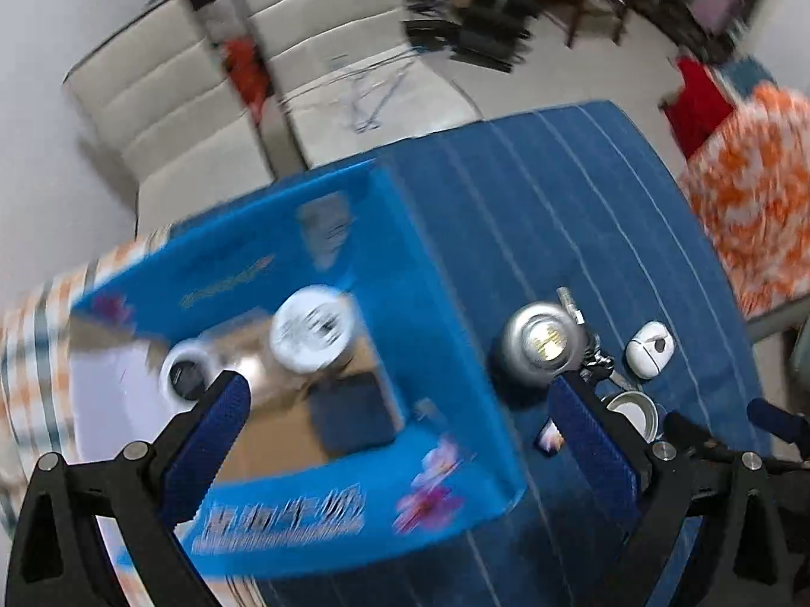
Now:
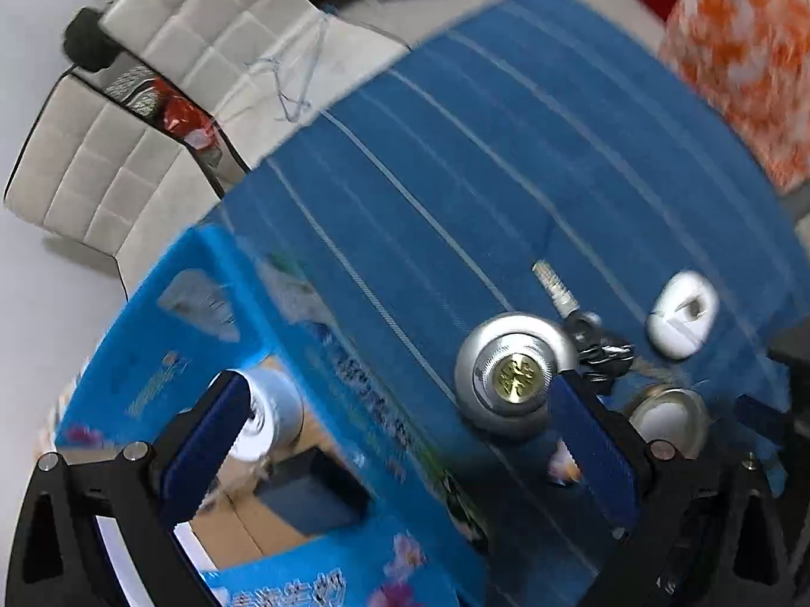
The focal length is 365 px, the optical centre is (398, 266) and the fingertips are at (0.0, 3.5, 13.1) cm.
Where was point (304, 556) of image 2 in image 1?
[325, 474]
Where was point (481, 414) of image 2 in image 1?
[520, 362]
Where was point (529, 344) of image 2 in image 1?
[559, 325]
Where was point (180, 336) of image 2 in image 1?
[287, 246]
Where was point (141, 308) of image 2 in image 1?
[277, 208]
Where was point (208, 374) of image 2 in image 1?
[285, 289]
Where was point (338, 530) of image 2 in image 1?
[361, 453]
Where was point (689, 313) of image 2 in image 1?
[657, 347]
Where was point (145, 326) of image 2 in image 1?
[271, 223]
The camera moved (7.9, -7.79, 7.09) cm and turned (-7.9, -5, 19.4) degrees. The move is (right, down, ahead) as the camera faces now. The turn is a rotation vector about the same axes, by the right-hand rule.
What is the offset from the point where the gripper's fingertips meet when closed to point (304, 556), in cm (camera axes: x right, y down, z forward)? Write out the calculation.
In image 1: (325, 474)
Lens distortion: too large to triangulate
Depth by eye ≈ 22.1 cm
Right of the camera ≈ -7.7 cm
Down from the camera ≈ 23.8 cm
From the fingertips = (right, down, depth) − fingertips = (-7.7, 23.8, 22.1) − (0.0, 3.5, 13.1) = (-7.7, 20.3, 9.0) cm
Between the fingers? no
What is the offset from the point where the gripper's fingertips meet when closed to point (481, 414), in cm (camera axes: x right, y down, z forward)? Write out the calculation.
In image 1: (520, 362)
Lens distortion: small
With the camera's turn undone = (520, 362) rotated by (7.9, 5, -19.4) degrees = (571, 261)
Shift in y = 261 − 414 = -153 px
Pixels from centre = 261 − 266 = -5 px
Depth = (focal length × move down − pixels from centre × move ahead) / shift = (365 × (-7.79) − (-5) × 7.09) / (-153) = (-2843.35 − (-35.45)) / (-153) = -2807.9 / (-153) = 18.4 cm
Right of the camera ≈ 4.5 cm
Down from the camera ≈ 8.1 cm
From the fingertips = (right, down, depth) − fingertips = (4.5, 8.1, 18.4) − (0.0, 3.5, 13.1) = (4.5, 4.6, 5.3) cm
Between the fingers? no
